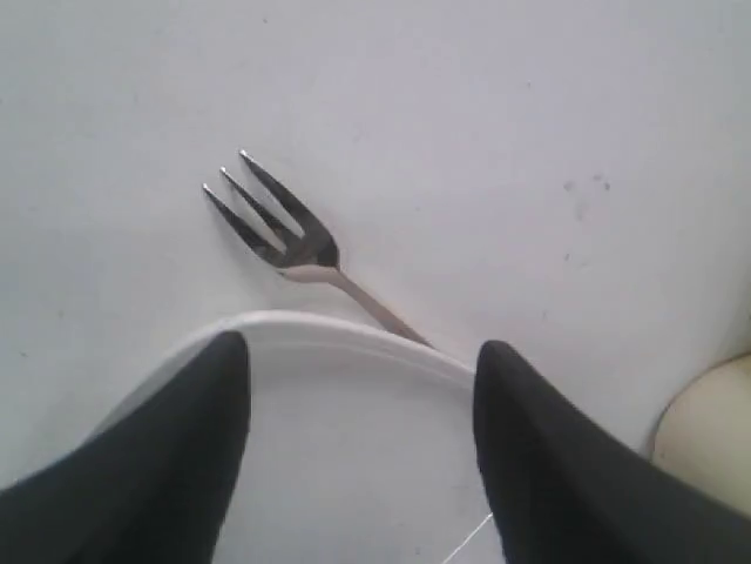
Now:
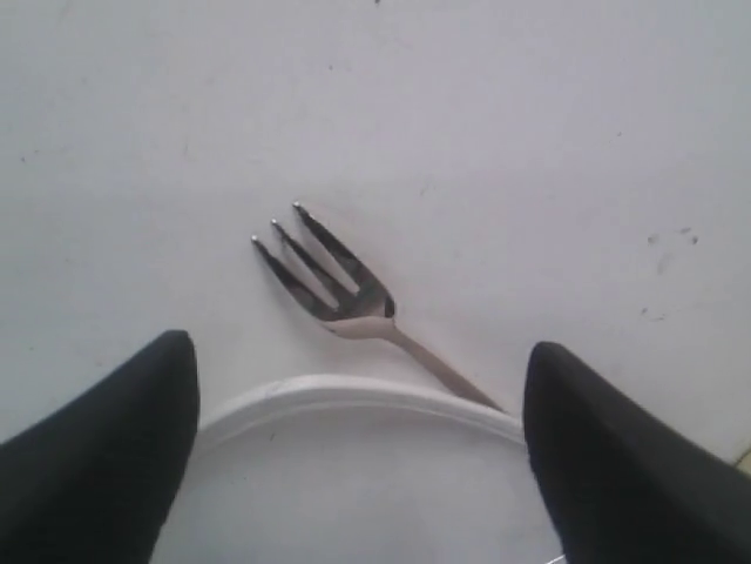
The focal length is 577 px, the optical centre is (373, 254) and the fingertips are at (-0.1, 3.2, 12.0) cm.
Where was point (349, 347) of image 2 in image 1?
[297, 288]
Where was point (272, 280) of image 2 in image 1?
[223, 226]
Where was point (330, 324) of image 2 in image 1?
[281, 270]
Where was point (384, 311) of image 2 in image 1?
[330, 258]
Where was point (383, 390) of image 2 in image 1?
[330, 330]
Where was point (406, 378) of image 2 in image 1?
[351, 318]
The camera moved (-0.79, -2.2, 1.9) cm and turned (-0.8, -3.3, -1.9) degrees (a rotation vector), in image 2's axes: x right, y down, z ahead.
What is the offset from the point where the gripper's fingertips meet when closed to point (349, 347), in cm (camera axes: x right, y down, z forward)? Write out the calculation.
In image 1: (297, 288)
Lens distortion: small
With the camera's turn undone = (297, 288) rotated by (0.8, 3.3, 1.9) degrees = (330, 278)
Shift in y = 278 - 347 = -69 px
Pixels from centre = 278 - 254 = 24 px
Depth = (focal length × move down - pixels from centre × move ahead) / shift = (577 × (-2.2) - 24 × 1.9) / (-69) = (-1269.4 - 45.6) / (-69) = -1315 / (-69) = 19.1 cm
Right of the camera = (x - centre x) × depth / focal length = (349 - 373) × 19.1 / 577 = -0.8 cm
Down from the camera = (y - centre y) × depth / focal length = (347 - 254) × 19.1 / 577 = 3.1 cm
From the fingertips = (right, down, depth) - fingertips = (-0.8, 3.1, 19.1) - (-0.1, 3.2, 12.0) = (-0.7, -0.1, 7.1) cm
Is that point where the fingertips would close? no
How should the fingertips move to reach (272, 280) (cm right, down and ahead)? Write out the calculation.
In image 1: (223, 226)
Lens distortion: small
With the camera's turn undone = (223, 226) rotated by (0.8, 3.3, 1.9) degrees = (259, 214)
Shift in y = 214 - 280 = -66 px
Pixels from centre = 214 - 254 = -40 px
Depth = (focal length × move down - pixels from centre × move ahead) / shift = (577 × (-2.2) - (-40) × 1.9) / (-66) = (-1269.4 - (-76)) / (-66) = -1193.4 / (-66) = 18.1 cm
Right of the camera = (x - centre x) × depth / focal length = (272 - 373) × 18.1 / 577 = -3.2 cm
Down from the camera = (y - centre y) × depth / focal length = (280 - 254) × 18.1 / 577 = 0.8 cm
From the fingertips = (right, down, depth) - fingertips = (-3.2, 0.8, 18.1) - (-0.1, 3.2, 12.0) = (-3.1, -2.4, 6.1) cm
Is that point where the fingertips would close? no
